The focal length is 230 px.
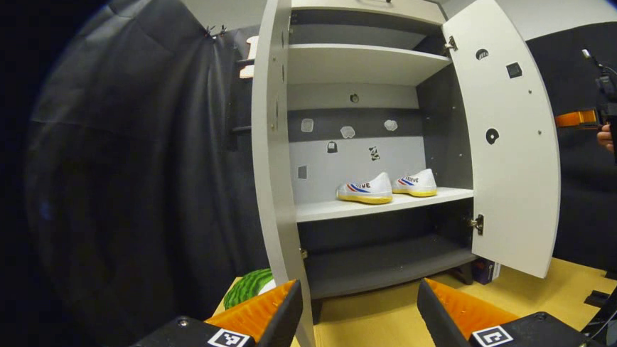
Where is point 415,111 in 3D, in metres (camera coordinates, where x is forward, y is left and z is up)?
(0.717, -0.370, 0.259)

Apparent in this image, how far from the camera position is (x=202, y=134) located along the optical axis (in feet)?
2.768

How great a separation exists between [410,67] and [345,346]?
0.826 meters

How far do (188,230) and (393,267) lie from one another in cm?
66.8

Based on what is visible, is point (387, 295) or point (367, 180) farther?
point (367, 180)

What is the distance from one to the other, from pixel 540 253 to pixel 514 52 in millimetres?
458

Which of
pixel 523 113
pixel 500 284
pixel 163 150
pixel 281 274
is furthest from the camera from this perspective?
pixel 163 150

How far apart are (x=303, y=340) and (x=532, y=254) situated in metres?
0.441

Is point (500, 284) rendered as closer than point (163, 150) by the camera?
Yes

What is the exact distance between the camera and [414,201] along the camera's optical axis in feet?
1.478

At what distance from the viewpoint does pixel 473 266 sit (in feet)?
1.470

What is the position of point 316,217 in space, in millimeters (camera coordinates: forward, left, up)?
(444, -14, -98)

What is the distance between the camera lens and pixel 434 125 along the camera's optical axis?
0.619 metres

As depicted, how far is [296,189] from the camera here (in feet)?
2.347

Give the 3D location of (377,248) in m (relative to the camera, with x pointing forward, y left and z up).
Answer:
(0.588, -0.187, -0.242)

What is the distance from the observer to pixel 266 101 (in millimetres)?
200

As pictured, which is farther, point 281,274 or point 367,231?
point 367,231

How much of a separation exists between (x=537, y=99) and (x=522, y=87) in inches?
1.77

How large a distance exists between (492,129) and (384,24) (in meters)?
0.493

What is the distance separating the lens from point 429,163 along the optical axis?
2.216 feet

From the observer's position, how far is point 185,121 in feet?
2.501

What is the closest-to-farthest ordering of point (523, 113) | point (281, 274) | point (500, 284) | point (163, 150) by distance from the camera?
1. point (281, 274)
2. point (523, 113)
3. point (500, 284)
4. point (163, 150)

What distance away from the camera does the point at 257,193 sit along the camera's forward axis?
0.198 meters
